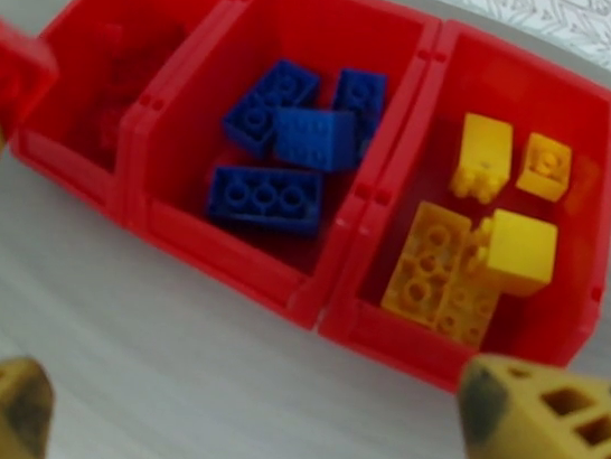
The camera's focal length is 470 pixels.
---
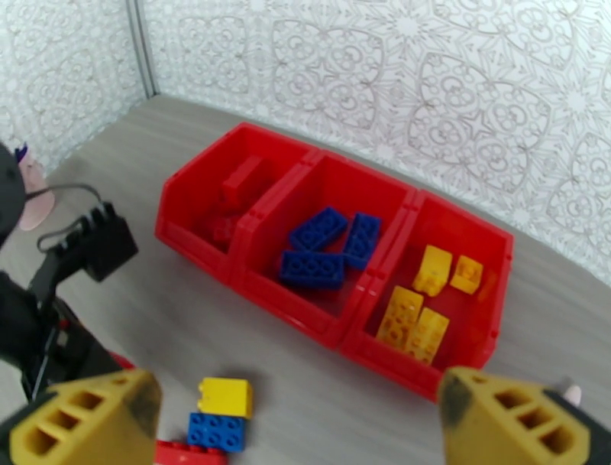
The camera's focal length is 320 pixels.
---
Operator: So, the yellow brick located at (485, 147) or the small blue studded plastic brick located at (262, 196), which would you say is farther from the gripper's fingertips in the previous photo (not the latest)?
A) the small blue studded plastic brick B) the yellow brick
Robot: B)
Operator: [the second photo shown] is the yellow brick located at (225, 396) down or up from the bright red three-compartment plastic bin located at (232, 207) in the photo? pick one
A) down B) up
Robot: A)
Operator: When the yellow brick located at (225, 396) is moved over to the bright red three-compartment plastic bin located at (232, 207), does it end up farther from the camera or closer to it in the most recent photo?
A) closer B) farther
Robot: B)
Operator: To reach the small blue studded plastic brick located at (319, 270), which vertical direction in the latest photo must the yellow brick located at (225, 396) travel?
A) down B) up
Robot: B)
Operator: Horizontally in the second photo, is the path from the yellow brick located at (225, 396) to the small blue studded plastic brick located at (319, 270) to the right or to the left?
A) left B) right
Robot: B)
